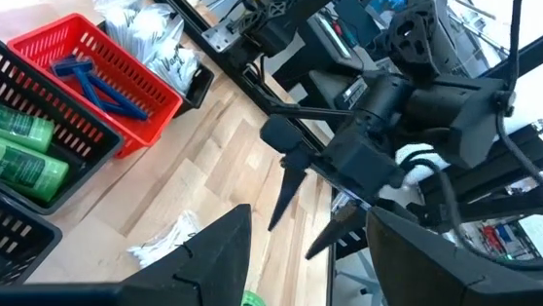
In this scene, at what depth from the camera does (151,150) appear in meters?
0.418

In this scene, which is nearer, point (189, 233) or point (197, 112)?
point (189, 233)

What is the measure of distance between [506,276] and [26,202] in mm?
286

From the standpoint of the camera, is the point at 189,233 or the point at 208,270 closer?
the point at 208,270

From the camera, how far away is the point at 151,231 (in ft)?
1.161

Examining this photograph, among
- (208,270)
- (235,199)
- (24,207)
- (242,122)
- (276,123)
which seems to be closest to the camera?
(208,270)

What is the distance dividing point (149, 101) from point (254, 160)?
0.717ft

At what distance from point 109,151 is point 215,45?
1.311 feet

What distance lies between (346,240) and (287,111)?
402 mm

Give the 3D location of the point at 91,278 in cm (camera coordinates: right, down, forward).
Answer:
(-16.3, 11.4, 28.6)

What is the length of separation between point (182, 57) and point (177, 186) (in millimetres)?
182

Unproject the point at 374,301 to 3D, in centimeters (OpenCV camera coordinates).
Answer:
(70.6, 102.0, 209.9)

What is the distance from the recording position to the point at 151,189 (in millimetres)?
385

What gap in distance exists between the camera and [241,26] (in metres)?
0.619

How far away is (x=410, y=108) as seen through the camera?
30.4 cm

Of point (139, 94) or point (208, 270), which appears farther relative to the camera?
point (139, 94)

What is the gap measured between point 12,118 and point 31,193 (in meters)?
0.073

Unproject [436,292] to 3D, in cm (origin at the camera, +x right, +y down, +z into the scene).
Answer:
(3.5, 3.0, 6.5)

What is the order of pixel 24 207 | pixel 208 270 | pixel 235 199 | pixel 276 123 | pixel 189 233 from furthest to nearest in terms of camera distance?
pixel 235 199
pixel 189 233
pixel 276 123
pixel 24 207
pixel 208 270

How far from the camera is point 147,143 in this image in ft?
1.119

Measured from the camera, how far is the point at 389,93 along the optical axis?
32.1 centimetres

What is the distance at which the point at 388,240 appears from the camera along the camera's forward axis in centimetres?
8.6

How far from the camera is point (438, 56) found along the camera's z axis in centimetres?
31.8
